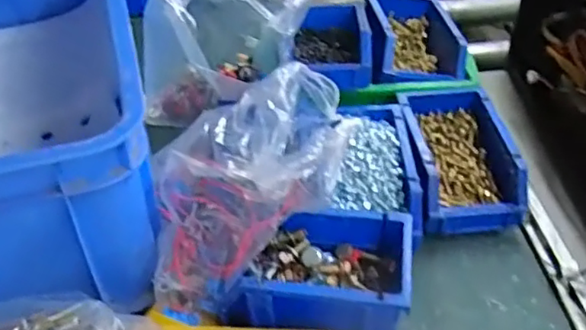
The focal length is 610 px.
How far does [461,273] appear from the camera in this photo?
1.896 ft

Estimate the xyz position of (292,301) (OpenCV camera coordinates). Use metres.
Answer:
(-0.001, 0.110, 0.491)

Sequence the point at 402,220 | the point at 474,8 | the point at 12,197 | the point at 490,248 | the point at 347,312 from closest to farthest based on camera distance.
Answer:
the point at 12,197, the point at 347,312, the point at 402,220, the point at 490,248, the point at 474,8

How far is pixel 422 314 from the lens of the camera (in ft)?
1.764

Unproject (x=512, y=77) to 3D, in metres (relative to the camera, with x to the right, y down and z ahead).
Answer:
(0.303, -0.121, 0.841)

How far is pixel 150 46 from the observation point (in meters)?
0.699

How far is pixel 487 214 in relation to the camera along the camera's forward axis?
23.12 inches

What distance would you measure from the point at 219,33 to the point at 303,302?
0.412 metres

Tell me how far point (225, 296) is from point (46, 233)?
6.09 inches

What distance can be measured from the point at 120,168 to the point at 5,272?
13.1 centimetres

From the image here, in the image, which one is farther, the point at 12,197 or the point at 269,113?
the point at 269,113

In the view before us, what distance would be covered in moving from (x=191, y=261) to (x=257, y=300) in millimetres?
64

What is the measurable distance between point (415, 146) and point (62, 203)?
0.335 metres

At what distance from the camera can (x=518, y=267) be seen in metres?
0.582

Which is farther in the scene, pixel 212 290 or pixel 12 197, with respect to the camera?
pixel 212 290

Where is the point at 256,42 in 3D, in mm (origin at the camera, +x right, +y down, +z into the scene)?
(-45, -152, 757)

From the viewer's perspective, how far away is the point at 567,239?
626 mm

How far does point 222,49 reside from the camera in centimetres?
79.1

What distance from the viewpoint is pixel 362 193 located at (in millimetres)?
590

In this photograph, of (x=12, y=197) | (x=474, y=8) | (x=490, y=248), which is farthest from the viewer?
(x=474, y=8)

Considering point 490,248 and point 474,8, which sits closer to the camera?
point 490,248

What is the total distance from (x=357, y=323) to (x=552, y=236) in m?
0.265

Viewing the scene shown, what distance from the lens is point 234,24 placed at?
79.0 cm
